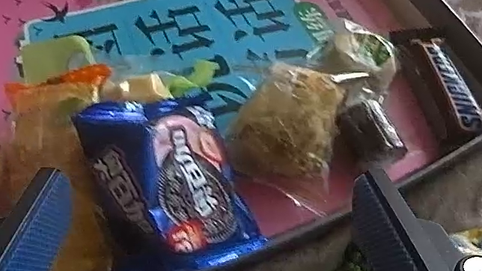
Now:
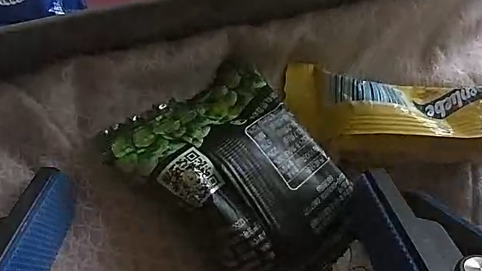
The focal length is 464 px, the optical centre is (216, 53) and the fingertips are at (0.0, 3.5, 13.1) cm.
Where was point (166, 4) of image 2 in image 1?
[321, 226]
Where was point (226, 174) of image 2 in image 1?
out of view
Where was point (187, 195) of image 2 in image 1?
out of view
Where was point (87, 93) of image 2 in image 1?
out of view
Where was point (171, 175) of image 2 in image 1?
out of view
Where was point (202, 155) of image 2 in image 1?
out of view
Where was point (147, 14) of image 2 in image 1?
[309, 233]
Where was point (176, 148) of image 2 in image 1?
out of view
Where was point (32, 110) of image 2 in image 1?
out of view
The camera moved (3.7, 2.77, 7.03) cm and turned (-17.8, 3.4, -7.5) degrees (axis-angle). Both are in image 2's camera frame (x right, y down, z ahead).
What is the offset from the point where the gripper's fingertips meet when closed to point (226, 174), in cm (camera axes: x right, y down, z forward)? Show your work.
In image 1: out of view, so can't triangulate
Depth by eye ≈ 11.4 cm
Right of the camera = (x - centre x) × depth / focal length = (226 - 216) × 11.4 / 464 = 0.2 cm
Down from the camera = (y - centre y) × depth / focal length = (174 - 53) × 11.4 / 464 = 3.0 cm
Offset = (right, down, depth) - fingertips = (0.2, 3.0, 11.4) - (0.0, 3.5, 13.1) = (0.2, -0.5, -1.7) cm
Between the fingers? yes
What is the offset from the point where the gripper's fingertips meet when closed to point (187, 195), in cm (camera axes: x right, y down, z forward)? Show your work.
In image 1: out of view, so can't triangulate
Depth by eye ≈ 11.2 cm
Right of the camera ≈ -0.7 cm
Down from the camera ≈ 3.6 cm
Offset = (right, down, depth) - fingertips = (-0.7, 3.6, 11.2) - (0.0, 3.5, 13.1) = (-0.7, 0.1, -1.9) cm
Between the fingers? yes
